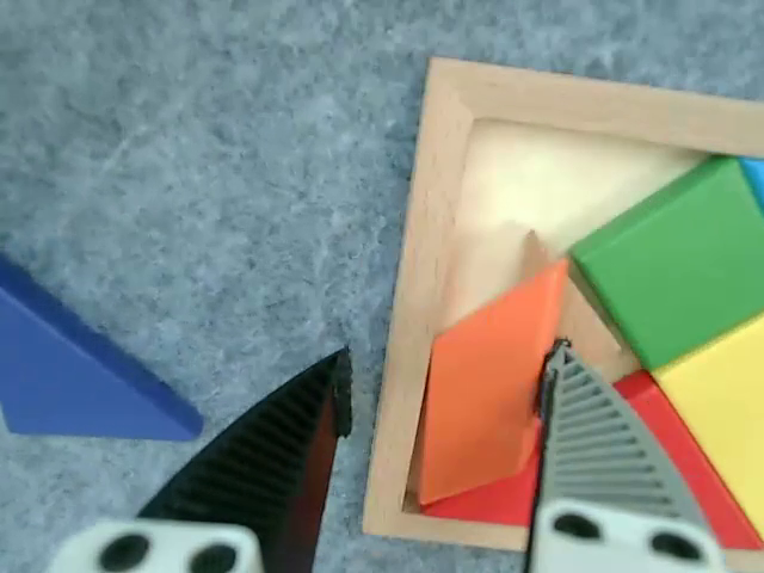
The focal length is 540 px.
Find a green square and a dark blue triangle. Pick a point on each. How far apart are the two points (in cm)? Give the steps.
Green square: at (681, 269), depth ≈ 11.4 cm
Dark blue triangle: at (72, 376), depth ≈ 12.4 cm
Difference across the image ≈ 13.6 cm
Depth difference = 12.4 - 11.4 = 1.0 cm
Distance = sqrt(difference across the image^2 + depth difference^2) = sqrt(13.6^2 + 1.0^2) = 13.6 cm
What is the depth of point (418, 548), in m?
0.160
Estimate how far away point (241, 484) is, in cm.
8.8
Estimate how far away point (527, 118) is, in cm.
10.4
